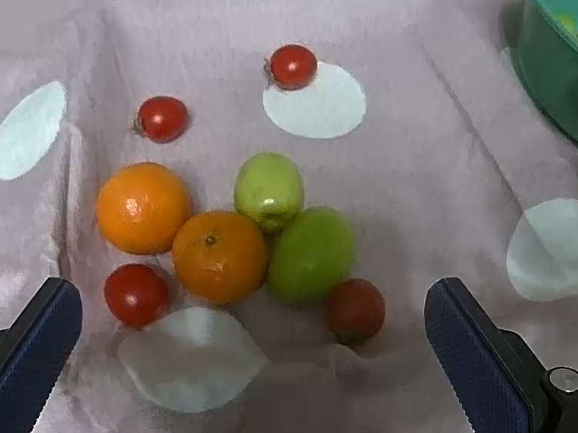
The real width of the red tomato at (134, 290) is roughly 2.9 centimetres.
